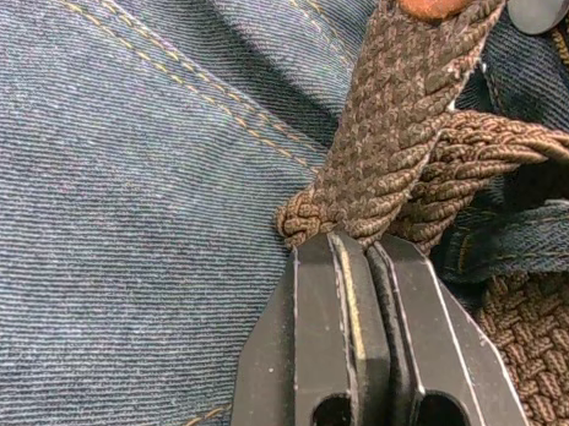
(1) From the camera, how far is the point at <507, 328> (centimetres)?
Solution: 8.6 centimetres
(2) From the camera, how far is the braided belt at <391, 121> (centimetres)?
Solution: 8.3 centimetres
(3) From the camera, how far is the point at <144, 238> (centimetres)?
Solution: 10.4 centimetres
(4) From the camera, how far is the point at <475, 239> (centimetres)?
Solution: 9.3 centimetres
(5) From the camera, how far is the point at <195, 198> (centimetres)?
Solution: 11.1 centimetres
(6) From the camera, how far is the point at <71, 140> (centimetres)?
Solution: 10.8 centimetres
